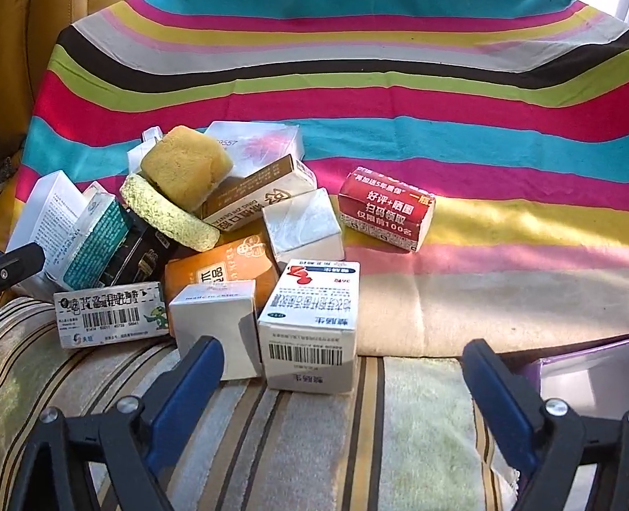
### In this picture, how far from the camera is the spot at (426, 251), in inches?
8.3

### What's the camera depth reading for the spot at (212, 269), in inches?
7.5

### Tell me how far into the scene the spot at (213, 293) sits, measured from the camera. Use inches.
5.8

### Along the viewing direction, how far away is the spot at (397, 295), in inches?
7.8

